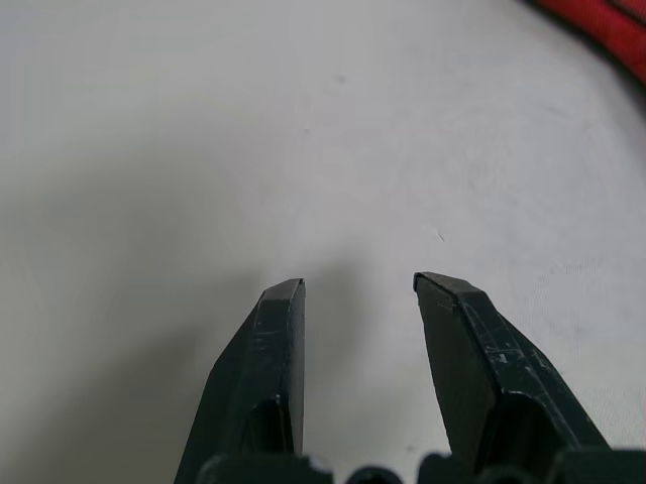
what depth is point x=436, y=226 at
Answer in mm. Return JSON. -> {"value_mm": 147}
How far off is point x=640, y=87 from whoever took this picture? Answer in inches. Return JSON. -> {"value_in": 7.6}
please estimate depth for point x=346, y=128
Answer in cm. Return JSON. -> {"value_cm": 15.9}
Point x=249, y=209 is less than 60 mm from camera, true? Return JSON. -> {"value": false}
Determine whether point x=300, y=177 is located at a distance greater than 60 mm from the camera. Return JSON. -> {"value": true}
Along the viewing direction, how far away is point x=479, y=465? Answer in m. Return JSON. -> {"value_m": 0.067}
